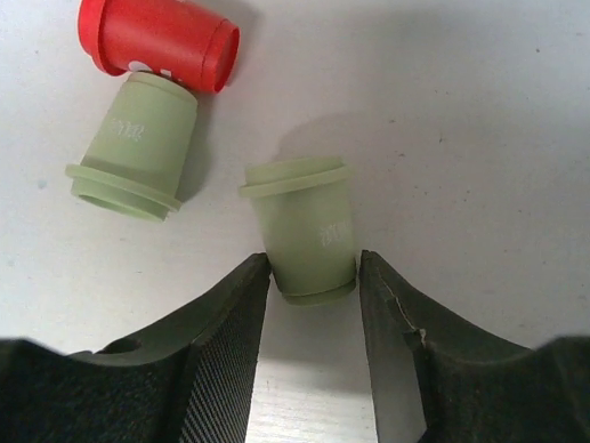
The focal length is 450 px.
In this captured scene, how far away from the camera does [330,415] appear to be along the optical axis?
0.503 feet

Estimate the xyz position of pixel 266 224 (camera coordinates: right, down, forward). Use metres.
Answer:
(-0.009, 0.001, 0.139)

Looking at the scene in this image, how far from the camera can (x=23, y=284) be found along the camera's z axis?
176 mm

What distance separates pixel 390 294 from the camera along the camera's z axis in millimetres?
105

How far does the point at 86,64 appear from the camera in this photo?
0.172 meters

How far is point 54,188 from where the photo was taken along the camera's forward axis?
0.174 metres

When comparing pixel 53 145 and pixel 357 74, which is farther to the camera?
pixel 53 145

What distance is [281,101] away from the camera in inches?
6.21

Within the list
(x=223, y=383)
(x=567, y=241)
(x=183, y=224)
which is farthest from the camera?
(x=183, y=224)

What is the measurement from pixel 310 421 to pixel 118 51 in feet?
0.450

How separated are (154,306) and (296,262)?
0.060 m

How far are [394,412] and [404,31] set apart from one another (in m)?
0.122

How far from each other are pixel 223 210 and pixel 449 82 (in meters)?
0.089

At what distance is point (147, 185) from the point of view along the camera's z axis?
138 mm

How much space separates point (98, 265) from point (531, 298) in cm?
15.2

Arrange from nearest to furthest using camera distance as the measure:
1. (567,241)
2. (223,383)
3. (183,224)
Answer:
(223,383) < (567,241) < (183,224)

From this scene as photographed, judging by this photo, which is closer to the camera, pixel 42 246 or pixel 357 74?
pixel 357 74

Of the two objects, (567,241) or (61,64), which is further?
(61,64)

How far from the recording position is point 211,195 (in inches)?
6.37

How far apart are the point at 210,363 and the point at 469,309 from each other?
0.325 feet

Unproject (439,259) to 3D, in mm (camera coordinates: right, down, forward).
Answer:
(48, 13, 147)

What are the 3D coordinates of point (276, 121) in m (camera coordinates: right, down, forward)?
(-0.006, -0.035, 0.158)

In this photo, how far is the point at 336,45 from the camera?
0.154m
